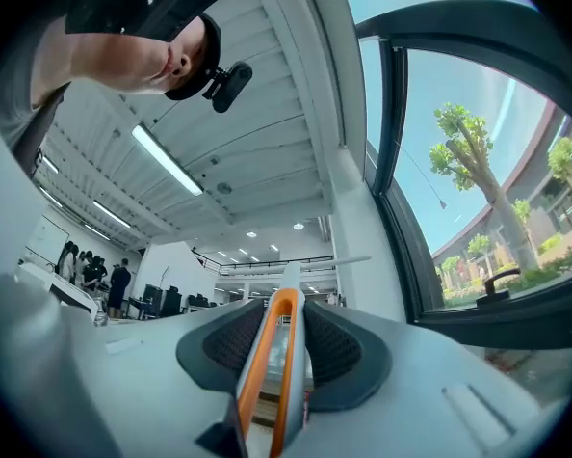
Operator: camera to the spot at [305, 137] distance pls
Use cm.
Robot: 151.6cm
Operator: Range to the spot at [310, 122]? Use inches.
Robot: 49.0in
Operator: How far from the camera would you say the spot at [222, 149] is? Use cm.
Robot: 166.3cm
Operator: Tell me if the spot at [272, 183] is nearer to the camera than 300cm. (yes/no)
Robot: yes
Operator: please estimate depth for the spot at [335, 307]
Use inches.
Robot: 3.2in
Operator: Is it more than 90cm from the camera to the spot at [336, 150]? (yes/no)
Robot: yes
